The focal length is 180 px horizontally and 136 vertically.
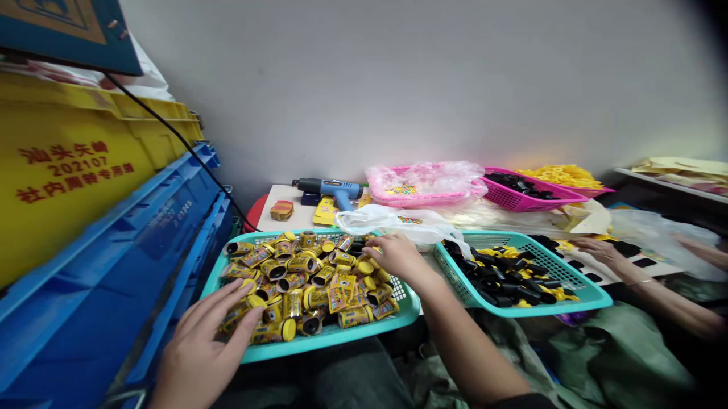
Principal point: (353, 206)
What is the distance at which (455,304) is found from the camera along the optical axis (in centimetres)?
25.1

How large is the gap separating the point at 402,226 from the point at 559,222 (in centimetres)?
78.9

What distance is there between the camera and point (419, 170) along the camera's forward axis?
72.9 cm

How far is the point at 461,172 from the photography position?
25.32 inches

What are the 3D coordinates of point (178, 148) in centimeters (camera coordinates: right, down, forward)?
(-40.9, -17.9, 41.6)

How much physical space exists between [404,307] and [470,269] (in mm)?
237

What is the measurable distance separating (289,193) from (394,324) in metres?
0.597

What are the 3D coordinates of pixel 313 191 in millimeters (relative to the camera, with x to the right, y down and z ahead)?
(-137, -69, 615)

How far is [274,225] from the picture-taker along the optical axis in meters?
0.537

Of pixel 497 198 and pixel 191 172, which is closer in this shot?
pixel 191 172

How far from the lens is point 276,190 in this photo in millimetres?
701

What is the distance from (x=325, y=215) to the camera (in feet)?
1.877

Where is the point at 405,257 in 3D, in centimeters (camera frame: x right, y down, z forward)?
(8.3, 10.7, 28.3)

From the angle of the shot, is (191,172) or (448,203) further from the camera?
(448,203)

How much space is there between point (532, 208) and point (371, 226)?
557 millimetres

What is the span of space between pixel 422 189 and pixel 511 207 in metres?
0.298

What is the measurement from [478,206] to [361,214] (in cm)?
44.6

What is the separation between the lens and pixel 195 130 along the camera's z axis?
1.463 ft

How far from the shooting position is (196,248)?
0.437 m

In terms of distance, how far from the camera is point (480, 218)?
0.588 metres
